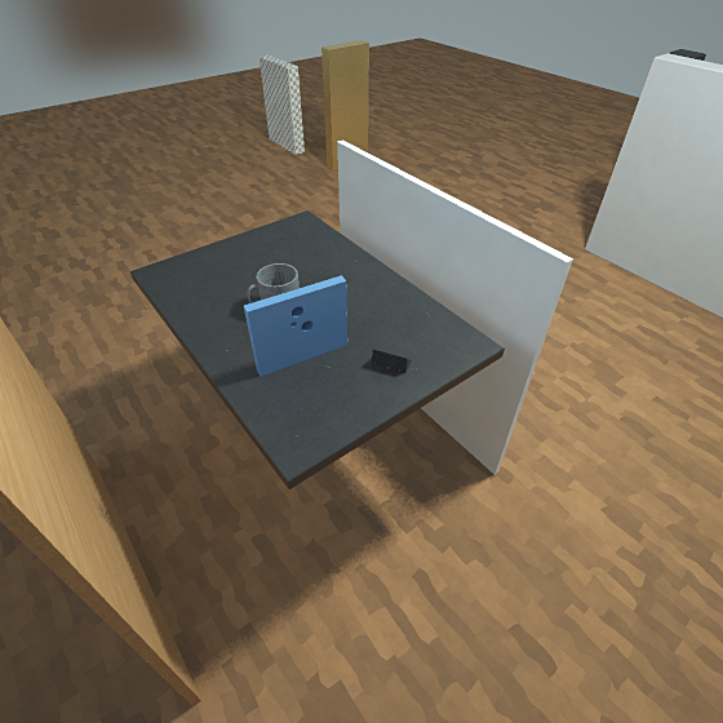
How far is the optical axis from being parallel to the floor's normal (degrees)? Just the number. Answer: 46
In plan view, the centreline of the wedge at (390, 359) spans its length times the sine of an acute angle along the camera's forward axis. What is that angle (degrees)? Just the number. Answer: 21
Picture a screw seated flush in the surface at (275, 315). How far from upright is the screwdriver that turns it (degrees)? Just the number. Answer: 90
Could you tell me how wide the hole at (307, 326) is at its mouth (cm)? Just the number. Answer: 2.7
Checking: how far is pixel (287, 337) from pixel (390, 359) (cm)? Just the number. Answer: 22.2
